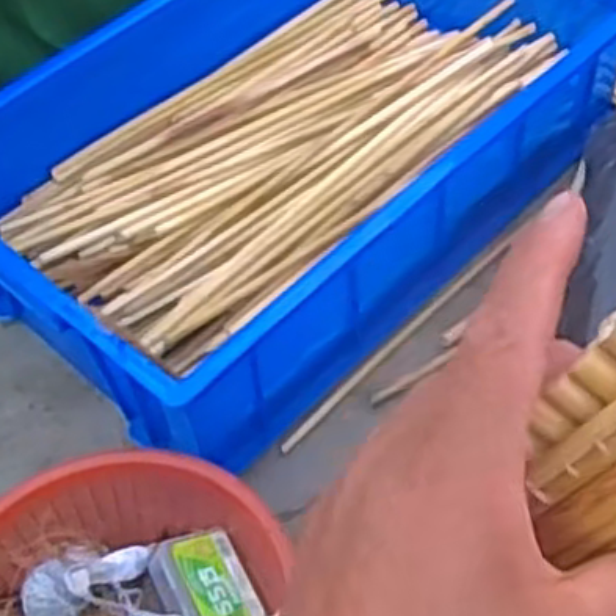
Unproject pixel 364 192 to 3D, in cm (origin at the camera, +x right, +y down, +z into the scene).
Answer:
(5.7, -11.8, 105.9)

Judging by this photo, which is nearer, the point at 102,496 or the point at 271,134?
the point at 102,496

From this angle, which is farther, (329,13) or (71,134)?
(329,13)

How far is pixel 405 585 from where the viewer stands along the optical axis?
0.768ft

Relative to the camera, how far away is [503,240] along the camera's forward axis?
108.8cm

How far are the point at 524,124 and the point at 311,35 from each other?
362mm

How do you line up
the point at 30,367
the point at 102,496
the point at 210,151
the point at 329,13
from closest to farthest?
the point at 102,496 < the point at 30,367 < the point at 210,151 < the point at 329,13

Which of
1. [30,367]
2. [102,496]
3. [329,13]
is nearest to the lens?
[102,496]

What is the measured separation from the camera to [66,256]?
1.053 metres

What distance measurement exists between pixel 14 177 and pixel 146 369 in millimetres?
381

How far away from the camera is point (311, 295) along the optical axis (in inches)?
35.81

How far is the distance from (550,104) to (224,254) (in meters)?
0.374

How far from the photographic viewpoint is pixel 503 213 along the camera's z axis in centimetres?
107.4

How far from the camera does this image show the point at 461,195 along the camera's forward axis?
0.996m

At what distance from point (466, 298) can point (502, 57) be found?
1.066 feet

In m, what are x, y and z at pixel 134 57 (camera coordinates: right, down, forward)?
(-0.201, -0.289, 1.194)

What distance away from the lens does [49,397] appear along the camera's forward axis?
3.325 feet

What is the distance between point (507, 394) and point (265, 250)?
2.605ft

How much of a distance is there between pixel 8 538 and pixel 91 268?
0.305m

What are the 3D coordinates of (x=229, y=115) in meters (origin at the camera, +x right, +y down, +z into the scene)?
(-0.089, -0.220, 1.185)

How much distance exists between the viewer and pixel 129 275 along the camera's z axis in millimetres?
1037

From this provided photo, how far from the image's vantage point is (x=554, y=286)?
25.5 cm
